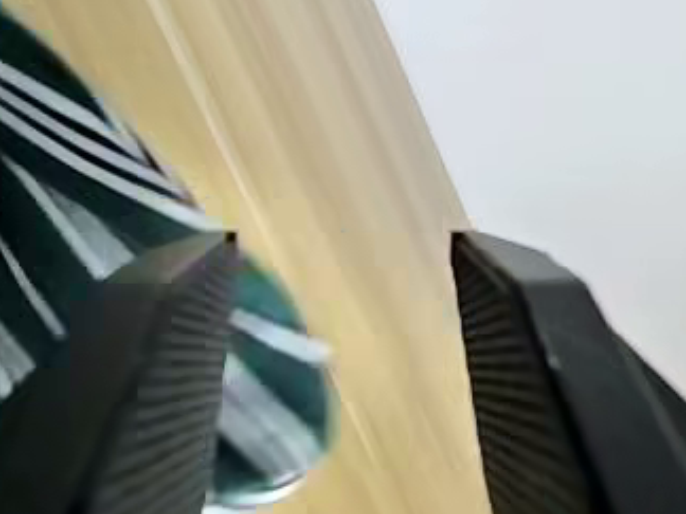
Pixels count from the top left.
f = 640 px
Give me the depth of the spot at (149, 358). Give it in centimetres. 6.7 centimetres
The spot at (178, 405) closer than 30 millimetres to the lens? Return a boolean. False
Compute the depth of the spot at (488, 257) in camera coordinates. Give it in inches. 3.4 inches
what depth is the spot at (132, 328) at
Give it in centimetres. 6.9 centimetres
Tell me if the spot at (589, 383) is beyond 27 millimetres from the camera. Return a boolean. True
